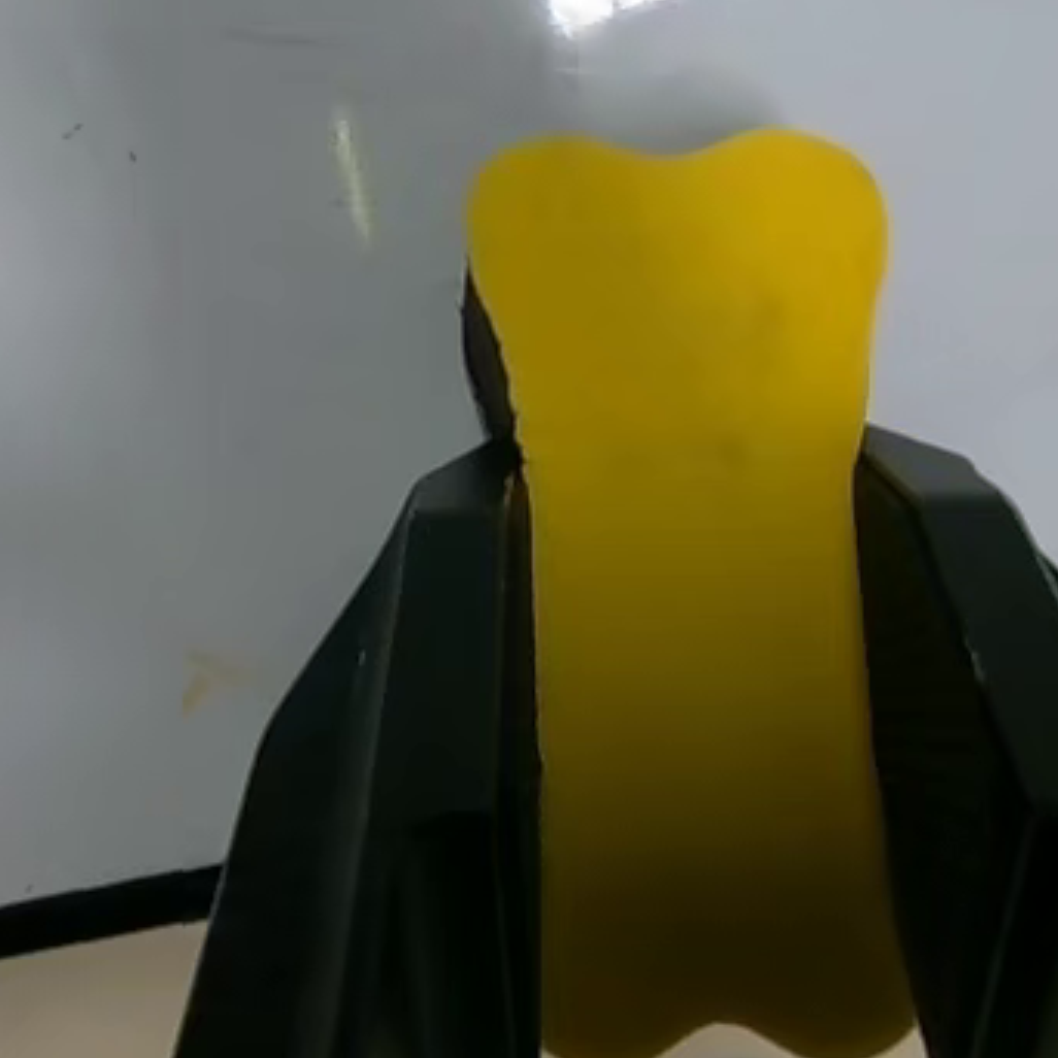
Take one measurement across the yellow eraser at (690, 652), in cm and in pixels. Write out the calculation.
Actual size ≈ 5.9 cm
Edges: (673, 158), (703, 1024)
Size in pixels = √((703 − 673)² + (1024 − 158)²) = 867 px
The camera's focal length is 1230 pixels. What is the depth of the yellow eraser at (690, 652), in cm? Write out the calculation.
Distance = focal length × actual size ÷ size in pixels = 1230 × 5.9 ÷ 867 = 8.4 cm
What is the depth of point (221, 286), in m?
0.11
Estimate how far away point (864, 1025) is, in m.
0.08
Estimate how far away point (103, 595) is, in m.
0.11
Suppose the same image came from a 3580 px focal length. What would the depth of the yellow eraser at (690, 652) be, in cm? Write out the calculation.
Distance = focal length × actual size ÷ size in pixels = 3580 × 5.9 ÷ 867 = 24.4 cm
